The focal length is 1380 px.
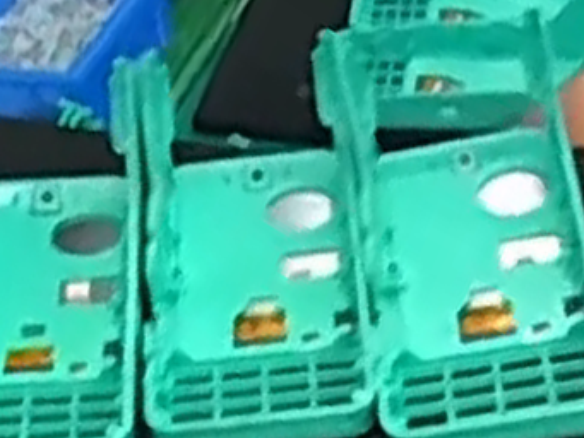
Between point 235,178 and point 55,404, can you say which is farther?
point 235,178

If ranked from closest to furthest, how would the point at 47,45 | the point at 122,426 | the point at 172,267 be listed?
1. the point at 122,426
2. the point at 172,267
3. the point at 47,45

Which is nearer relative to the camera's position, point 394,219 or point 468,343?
point 468,343

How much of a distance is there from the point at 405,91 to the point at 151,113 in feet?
0.792

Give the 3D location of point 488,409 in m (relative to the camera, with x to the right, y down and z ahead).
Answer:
(0.062, 0.060, 0.432)

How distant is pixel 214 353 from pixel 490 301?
0.095 m

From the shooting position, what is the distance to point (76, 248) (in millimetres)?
517

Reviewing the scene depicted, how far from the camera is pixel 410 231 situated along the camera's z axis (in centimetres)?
50.3

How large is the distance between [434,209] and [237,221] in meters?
0.075

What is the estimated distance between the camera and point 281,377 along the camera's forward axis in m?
0.455

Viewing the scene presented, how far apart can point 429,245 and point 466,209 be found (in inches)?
0.91

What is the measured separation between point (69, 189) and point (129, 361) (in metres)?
0.114

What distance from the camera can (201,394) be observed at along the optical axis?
452mm

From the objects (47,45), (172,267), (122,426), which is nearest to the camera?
(122,426)

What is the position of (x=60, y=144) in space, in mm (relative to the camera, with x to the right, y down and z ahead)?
(-97, -31, 580)

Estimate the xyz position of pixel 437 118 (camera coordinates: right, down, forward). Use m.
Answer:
(0.074, -0.051, 0.702)

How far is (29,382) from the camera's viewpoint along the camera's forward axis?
460 millimetres

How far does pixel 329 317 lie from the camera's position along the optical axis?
1.553 ft

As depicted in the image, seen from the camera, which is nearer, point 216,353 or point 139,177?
point 216,353

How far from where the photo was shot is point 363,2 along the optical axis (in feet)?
2.632

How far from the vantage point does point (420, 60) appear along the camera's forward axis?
739 millimetres

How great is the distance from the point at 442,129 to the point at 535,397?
0.951ft

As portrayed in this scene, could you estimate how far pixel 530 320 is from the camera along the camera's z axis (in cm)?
45.2
